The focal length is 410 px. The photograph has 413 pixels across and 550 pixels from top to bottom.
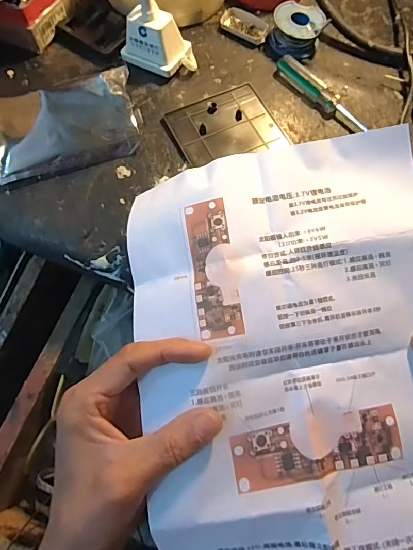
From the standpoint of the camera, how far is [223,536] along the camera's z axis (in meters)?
0.28

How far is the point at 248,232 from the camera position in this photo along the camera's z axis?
0.27 metres

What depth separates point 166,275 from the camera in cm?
28.8

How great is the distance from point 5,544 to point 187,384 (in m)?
0.20

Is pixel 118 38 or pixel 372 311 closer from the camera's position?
pixel 372 311

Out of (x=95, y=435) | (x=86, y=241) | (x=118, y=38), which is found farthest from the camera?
(x=118, y=38)

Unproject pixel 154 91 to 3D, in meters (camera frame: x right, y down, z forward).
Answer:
(-0.051, -0.178, 0.380)

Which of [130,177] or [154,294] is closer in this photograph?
[154,294]

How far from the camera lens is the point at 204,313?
27.1 centimetres

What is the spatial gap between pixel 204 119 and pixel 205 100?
0.076 ft

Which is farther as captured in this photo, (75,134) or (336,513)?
(75,134)

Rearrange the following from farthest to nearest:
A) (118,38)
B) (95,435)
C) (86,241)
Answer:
(118,38), (86,241), (95,435)

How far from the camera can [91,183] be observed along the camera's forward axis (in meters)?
0.35

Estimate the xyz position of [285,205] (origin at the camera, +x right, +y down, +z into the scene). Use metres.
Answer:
(0.054, -0.048, 0.276)

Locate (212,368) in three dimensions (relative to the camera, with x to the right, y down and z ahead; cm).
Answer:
(0.4, 5.6, 26.7)

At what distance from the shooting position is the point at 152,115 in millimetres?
368

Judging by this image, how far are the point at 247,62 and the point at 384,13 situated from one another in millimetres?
178

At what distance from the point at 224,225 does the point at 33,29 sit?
0.922 ft

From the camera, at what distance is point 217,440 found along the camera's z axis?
0.27 m

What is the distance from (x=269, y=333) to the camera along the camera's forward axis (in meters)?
0.27

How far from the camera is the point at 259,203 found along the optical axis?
27.6 cm

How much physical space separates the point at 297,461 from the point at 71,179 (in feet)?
0.90

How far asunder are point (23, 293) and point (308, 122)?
31.6 cm
